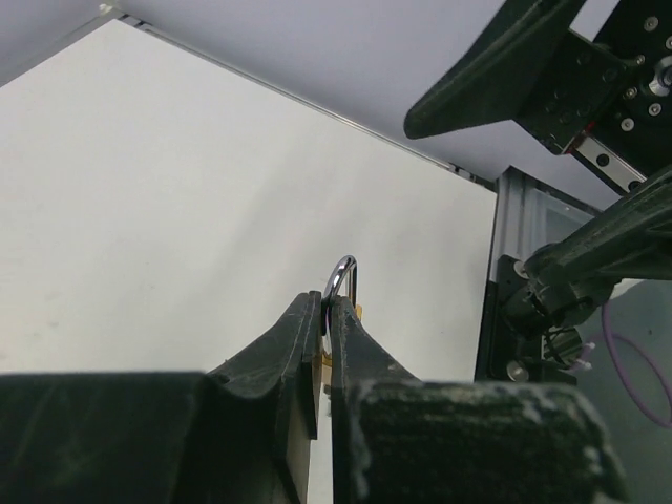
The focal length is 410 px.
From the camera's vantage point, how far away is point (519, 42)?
17.4 cm

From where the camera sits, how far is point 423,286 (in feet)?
1.792

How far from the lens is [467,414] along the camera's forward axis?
32 millimetres

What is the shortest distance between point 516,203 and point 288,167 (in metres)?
0.390

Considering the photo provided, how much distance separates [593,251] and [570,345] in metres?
0.476

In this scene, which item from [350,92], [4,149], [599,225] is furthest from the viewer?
[350,92]

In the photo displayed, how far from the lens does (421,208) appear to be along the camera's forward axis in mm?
624

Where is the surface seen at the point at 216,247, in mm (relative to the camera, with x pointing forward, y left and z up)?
(490, 148, 10)

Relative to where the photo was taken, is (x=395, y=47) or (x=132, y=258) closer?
(x=132, y=258)

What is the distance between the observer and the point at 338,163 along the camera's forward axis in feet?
2.057

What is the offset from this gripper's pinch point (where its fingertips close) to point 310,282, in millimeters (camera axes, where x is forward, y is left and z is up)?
(351, 32, -16)

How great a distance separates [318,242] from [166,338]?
0.217 meters

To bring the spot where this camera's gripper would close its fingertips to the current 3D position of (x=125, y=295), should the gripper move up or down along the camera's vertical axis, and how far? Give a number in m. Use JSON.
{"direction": "down", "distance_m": 0.025}

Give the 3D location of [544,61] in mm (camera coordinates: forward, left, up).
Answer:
(193, -97, 92)

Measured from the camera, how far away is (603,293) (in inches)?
16.69

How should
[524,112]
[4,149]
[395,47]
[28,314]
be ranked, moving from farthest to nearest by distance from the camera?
[395,47]
[4,149]
[28,314]
[524,112]

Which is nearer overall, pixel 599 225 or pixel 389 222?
pixel 599 225

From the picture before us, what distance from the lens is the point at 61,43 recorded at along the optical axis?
1.998 ft

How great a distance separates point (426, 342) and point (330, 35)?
1.611ft

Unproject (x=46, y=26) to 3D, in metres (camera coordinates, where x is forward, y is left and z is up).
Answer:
(0.605, 0.437, 0.341)

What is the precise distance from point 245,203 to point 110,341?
228mm

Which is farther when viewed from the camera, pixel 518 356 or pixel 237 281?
pixel 518 356

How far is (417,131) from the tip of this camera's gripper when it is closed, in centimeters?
9.0

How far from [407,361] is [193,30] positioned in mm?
661

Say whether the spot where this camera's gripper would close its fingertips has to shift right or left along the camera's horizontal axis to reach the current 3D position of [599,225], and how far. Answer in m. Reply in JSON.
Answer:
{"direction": "right", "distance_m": 0.096}

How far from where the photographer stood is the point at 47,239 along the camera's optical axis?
437 mm

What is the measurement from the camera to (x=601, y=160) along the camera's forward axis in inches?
7.93
